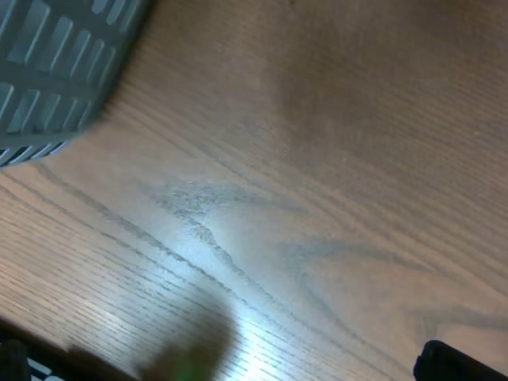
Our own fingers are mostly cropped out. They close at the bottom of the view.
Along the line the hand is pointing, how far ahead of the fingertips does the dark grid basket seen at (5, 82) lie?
4.4 inches
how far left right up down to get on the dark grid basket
3.6 inches to the left, then 2.0 inches up
